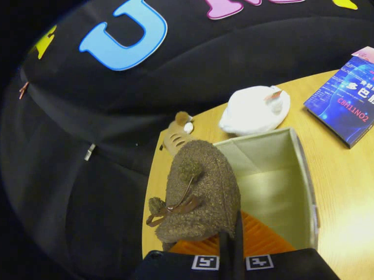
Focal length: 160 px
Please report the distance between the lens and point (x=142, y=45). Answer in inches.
approximately 18.0 in
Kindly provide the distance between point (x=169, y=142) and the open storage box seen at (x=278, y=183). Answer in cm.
approximately 39.8 cm
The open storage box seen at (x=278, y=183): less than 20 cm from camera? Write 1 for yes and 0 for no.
0
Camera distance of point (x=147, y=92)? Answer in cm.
approximately 64.0 cm
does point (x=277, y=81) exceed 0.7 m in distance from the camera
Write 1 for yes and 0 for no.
0
